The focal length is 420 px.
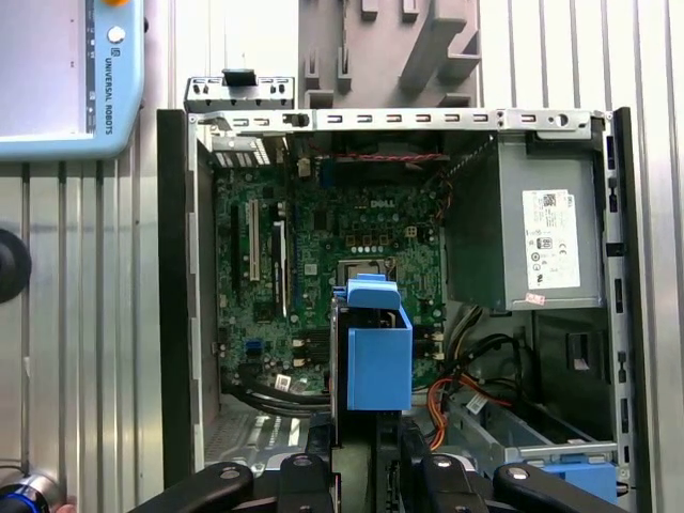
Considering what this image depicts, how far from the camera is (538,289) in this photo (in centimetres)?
32.9

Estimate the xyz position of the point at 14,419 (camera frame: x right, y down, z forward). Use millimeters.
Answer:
(-354, 170, 450)

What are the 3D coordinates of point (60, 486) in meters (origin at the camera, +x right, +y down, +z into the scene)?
(-0.305, 0.244, 0.452)

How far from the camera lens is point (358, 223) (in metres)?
0.46

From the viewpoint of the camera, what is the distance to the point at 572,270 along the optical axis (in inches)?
13.03

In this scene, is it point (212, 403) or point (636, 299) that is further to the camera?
point (212, 403)

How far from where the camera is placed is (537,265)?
1.081ft

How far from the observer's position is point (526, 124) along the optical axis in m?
0.32

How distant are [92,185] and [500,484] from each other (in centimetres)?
50.0

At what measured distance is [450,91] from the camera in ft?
1.60

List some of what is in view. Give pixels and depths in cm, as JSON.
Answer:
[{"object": "teach pendant", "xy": [64, 75], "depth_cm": 43.9}, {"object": "motherboard", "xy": [322, 246], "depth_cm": 46.0}]

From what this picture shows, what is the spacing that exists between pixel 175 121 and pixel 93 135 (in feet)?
0.62

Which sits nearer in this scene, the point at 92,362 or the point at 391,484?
the point at 391,484

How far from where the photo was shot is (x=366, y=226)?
464 millimetres

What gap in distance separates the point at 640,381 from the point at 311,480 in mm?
320

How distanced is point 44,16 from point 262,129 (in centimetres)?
33.3

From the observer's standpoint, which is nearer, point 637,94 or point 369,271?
point 369,271

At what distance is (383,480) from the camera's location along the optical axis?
13.2cm
